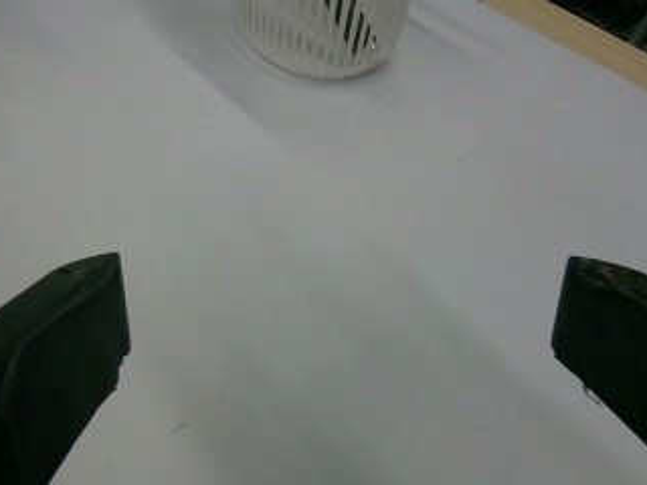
Input: From this vantage point, how far off is the point at (49, 203) (inches)? Round it.
Output: Estimated at 9 inches.
Input: From where the camera is, is the point at (15, 195) the more distant one compared to the point at (579, 336)?
Output: yes
Input: Depth comparison between the point at (407, 83) and the point at (599, 235): which is farther?
Output: The point at (407, 83) is the more distant one.
Input: Need depth of the point at (89, 312) from the camera. [inches] Round it.
Output: The point at (89, 312) sits about 3 inches away.
Input: Estimate how far the point at (49, 203) lies from the point at (579, 336) in the physical scene. [inches] Round it.
Output: 10 inches
Input: How far is the point at (15, 195) from the point at (599, 235) (inches)? Round it.
Output: Close to 13 inches.
